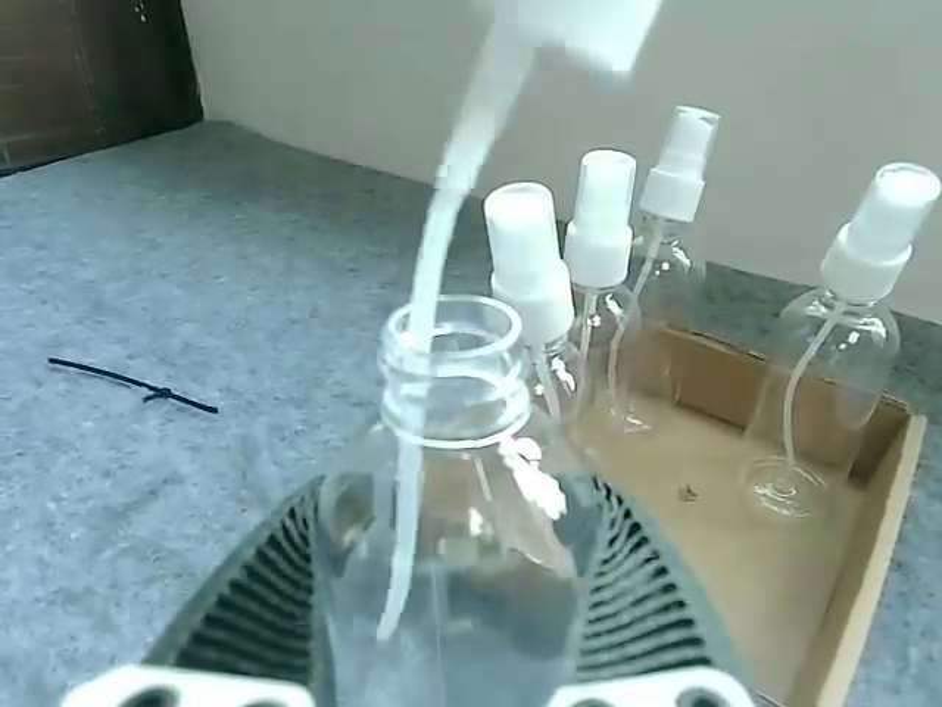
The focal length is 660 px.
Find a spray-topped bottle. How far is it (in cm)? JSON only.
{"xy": [666, 276], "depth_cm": 27.2}
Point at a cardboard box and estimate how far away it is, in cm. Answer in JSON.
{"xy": [792, 589], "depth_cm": 24.7}
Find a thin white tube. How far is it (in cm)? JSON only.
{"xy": [832, 320], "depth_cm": 22.8}
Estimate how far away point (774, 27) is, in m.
0.379
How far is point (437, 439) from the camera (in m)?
0.094
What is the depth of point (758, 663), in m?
0.224
